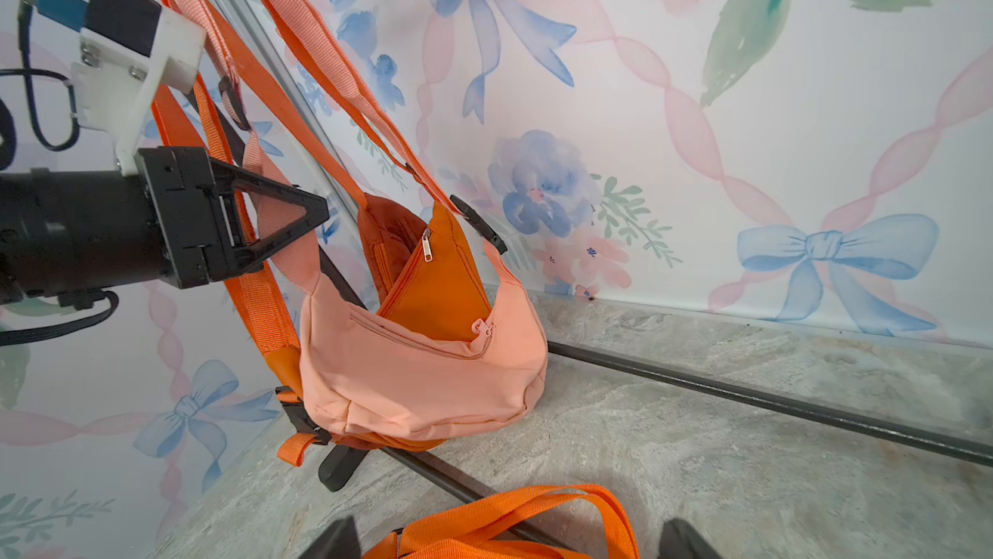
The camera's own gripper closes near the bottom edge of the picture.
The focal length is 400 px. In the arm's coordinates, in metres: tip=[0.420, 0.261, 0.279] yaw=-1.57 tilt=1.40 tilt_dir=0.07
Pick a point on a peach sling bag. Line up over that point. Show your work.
Peach sling bag: at (414, 365)
Spot straight below the gripper: below the picture
Offset right in the picture ≈ -0.159 m
Offset up in the picture ≈ 0.243 m
Picture right, in the arm's axes = (cos(yaw), sin(yaw)) = (cos(-1.57), sin(-1.57)) = (0.001, -1.000)
Picture up, in the arm's axes = (-sin(yaw), cos(yaw)) = (1.000, 0.001)
Move = offset right × picture right + offset up × picture up = -0.159 × (0.001, -1.000) + 0.243 × (1.000, 0.001) = (0.243, 0.159) m
Goal = tip + move = (0.420, 0.261) + (0.243, 0.159) = (0.663, 0.420) m
Length of the move = √(0.243² + 0.159²) = 0.290 m
Lined up to begin with (within 0.02 m)? 0.290 ≥ 0.02, so no
